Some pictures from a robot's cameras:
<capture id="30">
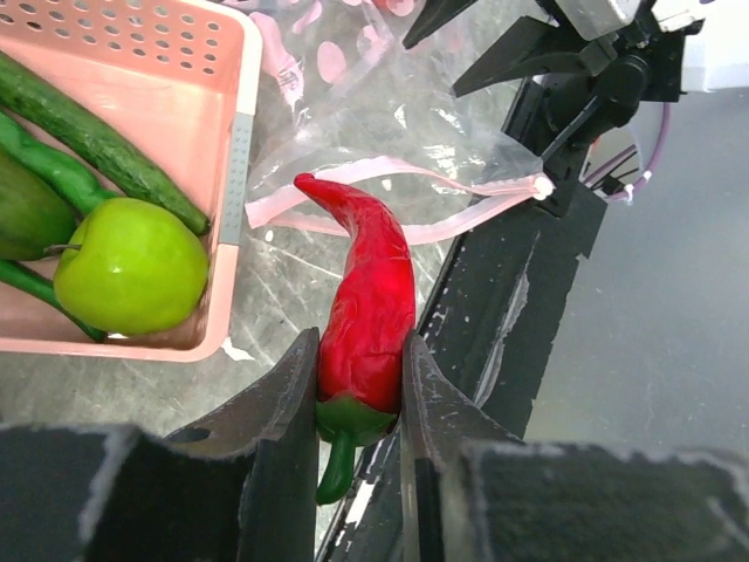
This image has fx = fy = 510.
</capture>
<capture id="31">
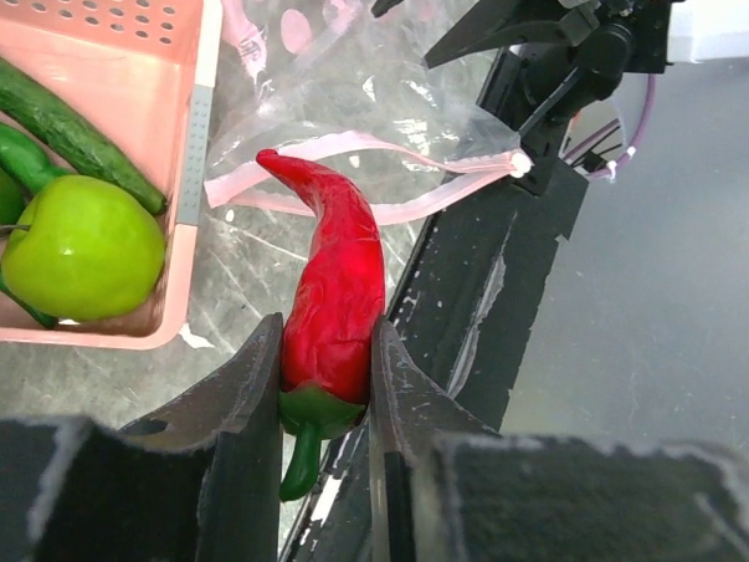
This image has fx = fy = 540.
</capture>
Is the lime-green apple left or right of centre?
left
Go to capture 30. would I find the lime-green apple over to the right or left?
left
